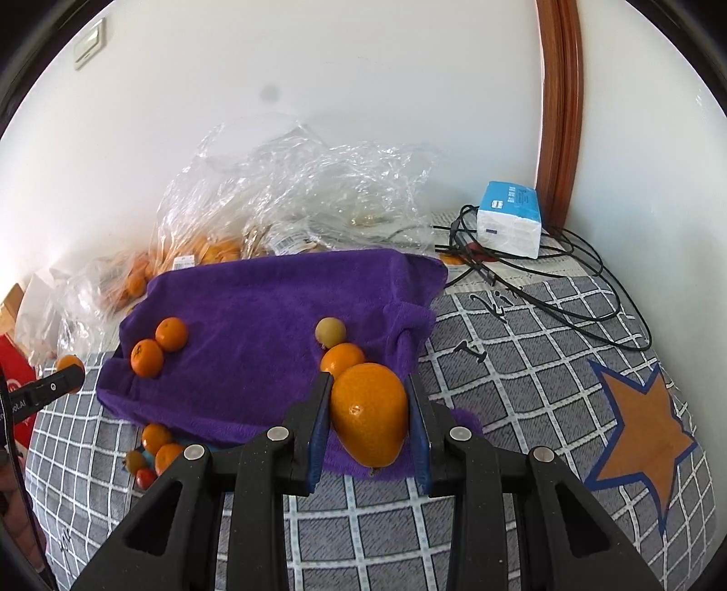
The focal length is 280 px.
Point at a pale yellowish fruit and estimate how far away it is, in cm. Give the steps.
Pixel: (331, 331)
Opposite edges: (316, 338), (344, 326)
Apparent span = sqrt((344 - 316)**2 + (338 - 326)**2) = 30 px
Actual span ~ 2.8 cm
Depth = focal length * actual span / apparent span = 280 * 2.8 / 30 = 26.1 cm
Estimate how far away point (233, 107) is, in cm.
29.7
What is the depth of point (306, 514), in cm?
15.3
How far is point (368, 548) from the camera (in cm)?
13.3
